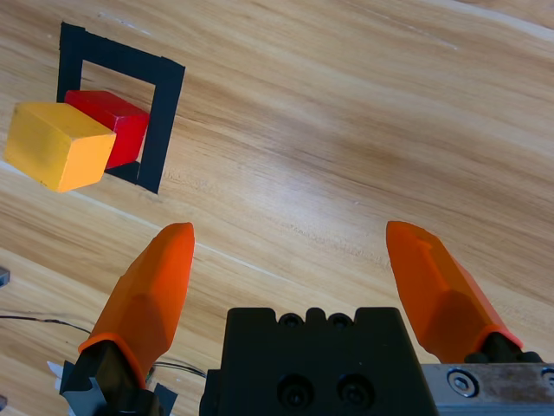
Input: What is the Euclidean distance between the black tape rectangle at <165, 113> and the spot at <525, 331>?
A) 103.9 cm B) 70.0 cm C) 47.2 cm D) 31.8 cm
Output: D
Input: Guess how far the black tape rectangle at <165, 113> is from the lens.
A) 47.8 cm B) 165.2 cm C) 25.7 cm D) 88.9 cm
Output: C
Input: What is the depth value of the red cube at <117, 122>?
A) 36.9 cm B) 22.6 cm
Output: B
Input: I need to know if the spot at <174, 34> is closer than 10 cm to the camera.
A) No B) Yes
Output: A
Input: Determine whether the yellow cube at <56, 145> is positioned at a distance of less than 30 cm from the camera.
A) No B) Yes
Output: B
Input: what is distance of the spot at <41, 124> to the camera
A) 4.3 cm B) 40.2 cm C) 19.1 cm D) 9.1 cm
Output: C
